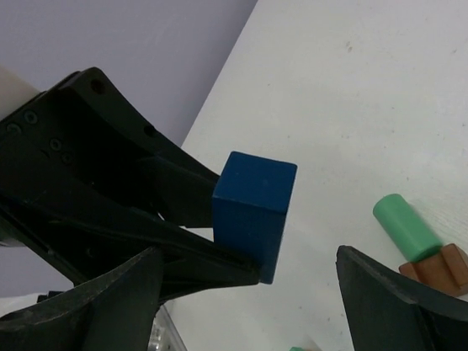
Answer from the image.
1. How far must I push the gripper forward so the fingertips line up with the green cylinder near column 408, row 226? Use meters. Number only.
0.080
2. The green cylinder near column 408, row 226 sits on which side of the fingers, left or right?
right
3. How far must the end effector move forward until its tips are level with the blue block near column 252, row 211? Use meters. Number only.
0.006
